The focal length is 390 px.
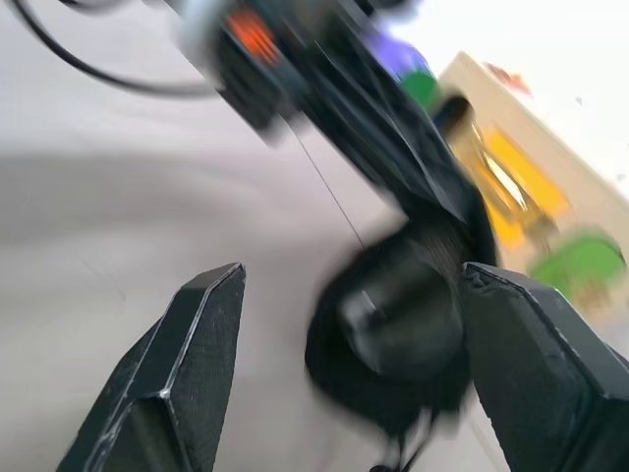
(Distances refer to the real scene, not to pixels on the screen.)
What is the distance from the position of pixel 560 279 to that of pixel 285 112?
35.0 centimetres

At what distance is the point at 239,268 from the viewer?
0.10m

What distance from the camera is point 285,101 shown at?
12.3 centimetres

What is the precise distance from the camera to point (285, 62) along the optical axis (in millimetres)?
119

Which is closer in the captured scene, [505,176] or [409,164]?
[409,164]

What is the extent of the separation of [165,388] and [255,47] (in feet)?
0.33

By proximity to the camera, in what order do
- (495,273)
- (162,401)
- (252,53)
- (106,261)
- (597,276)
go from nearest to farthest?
(162,401) → (495,273) → (252,53) → (106,261) → (597,276)

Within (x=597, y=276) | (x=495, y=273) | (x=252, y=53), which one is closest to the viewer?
(x=495, y=273)

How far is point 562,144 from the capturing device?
1.138 feet

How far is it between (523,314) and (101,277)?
20.6cm

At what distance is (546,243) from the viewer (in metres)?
0.37

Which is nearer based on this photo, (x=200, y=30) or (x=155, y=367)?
(x=155, y=367)

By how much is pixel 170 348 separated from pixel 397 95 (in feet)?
0.34

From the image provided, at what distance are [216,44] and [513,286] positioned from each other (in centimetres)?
11.1

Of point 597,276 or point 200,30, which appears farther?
point 597,276

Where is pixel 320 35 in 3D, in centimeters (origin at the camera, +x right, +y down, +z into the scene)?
(0.3, -6.3, 12.1)

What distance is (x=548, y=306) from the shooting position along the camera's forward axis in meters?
0.07

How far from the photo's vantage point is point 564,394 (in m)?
0.06

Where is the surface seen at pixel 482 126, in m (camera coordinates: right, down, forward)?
(0.180, -0.115, 0.402)

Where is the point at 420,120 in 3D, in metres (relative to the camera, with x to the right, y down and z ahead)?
(0.036, -0.038, 0.125)

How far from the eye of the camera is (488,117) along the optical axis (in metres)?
0.40

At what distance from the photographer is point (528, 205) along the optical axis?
0.38 metres
